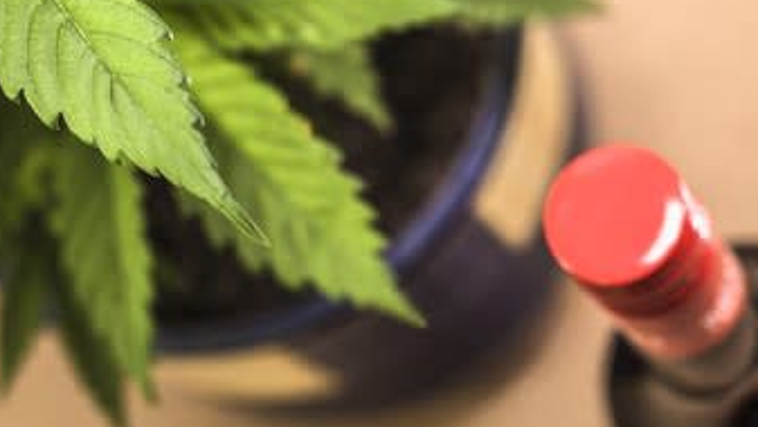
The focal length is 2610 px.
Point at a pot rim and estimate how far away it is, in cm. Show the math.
Pixel: (401, 246)
Edge pixels: (163, 353), (522, 48)
Span in pixels = √((522 - 163)² + (353 - 48)²) = 471 px
True span ≈ 13.1 cm
Distance from the camera = focal length × true span / span in pixels = 2610 × 13.1 / 471 = 72.6 cm
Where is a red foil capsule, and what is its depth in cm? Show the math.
Pixel: (644, 250)
Edge pixels: (572, 162), (720, 340)
Span in pixels = √((720 - 572)² + (340 - 162)²) = 231 px
True span ≈ 4.9 cm
Distance from the camera = focal length × true span / span in pixels = 2610 × 4.9 / 231 = 55.4 cm
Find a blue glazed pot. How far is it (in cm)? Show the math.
Pixel: (428, 257)
Edge pixels: (253, 405), (581, 117)
Span in pixels = √((581 - 253)² + (405 - 117)²) = 436 px
True span ≈ 12.6 cm
Distance from the camera = focal length × true span / span in pixels = 2610 × 12.6 / 436 = 75.4 cm
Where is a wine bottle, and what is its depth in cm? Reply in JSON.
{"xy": [752, 389], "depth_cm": 66.5}
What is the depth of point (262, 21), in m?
0.609
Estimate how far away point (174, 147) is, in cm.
50.1
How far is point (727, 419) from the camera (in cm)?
67.1
